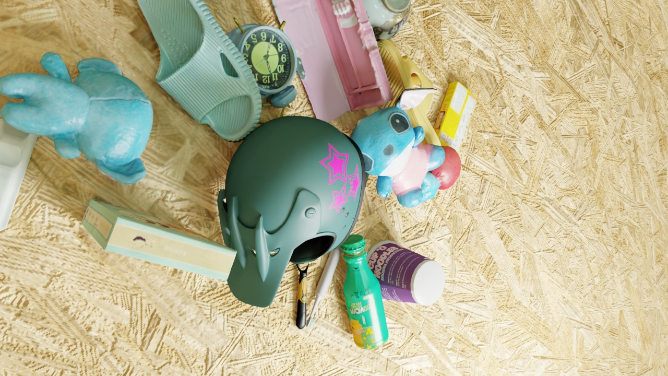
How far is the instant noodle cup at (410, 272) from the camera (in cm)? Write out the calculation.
Edge pixels: (366, 256), (442, 292)
True size across the line of sight ≈ 16.0 cm
Size in the image = √((442 − 366)² + (292 − 256)²) = 84 px
Focal length ≈ 480 px
Distance = focal length × true size / size in the image = 480 × 16.0 / 84 = 91.4 cm
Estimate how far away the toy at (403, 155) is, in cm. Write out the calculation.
Edge pixels: (406, 89), (407, 207)
True size across the line of sight ≈ 21.0 cm
Size in the image = √((407 − 406)² + (207 − 89)²) = 118 px
Distance = focal length × true size / size in the image = 480 × 21.0 / 118 = 85.4 cm
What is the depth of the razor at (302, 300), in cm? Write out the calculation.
Edge pixels: (299, 264), (299, 328)
True size across the line of sight ≈ 11.2 cm
Size in the image = 328 − 264 = 64 px
Distance = focal length × true size / size in the image = 480 × 11.2 / 64 = 84.0 cm
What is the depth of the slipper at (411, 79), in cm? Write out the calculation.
Edge pixels: (378, 40), (440, 145)
True size across the line of sight ≈ 23.1 cm
Size in the image = √((440 − 378)² + (145 − 40)²) = 122 px
Distance = focal length × true size / size in the image = 480 × 23.1 / 122 = 90.9 cm
